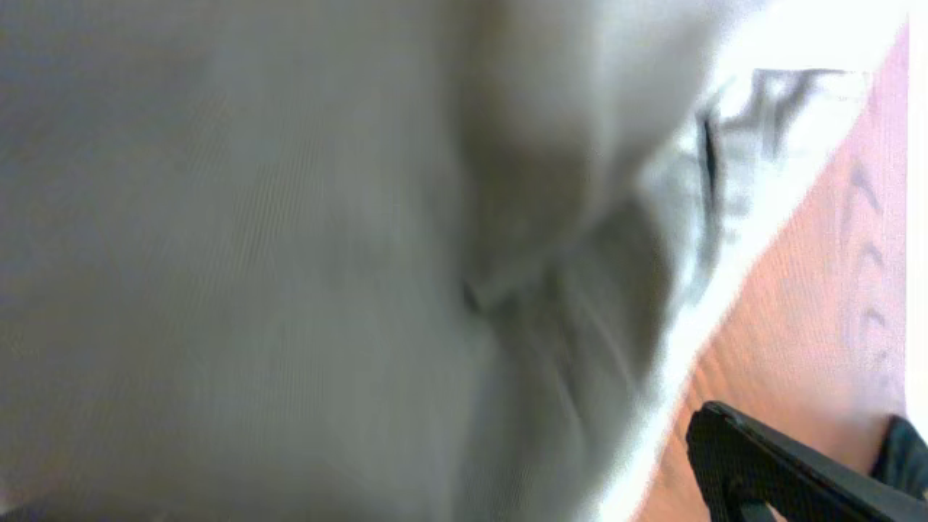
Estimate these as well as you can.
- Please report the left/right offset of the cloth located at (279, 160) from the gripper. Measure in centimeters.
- left by 4.0cm
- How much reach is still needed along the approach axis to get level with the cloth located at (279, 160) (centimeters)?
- 3.1cm
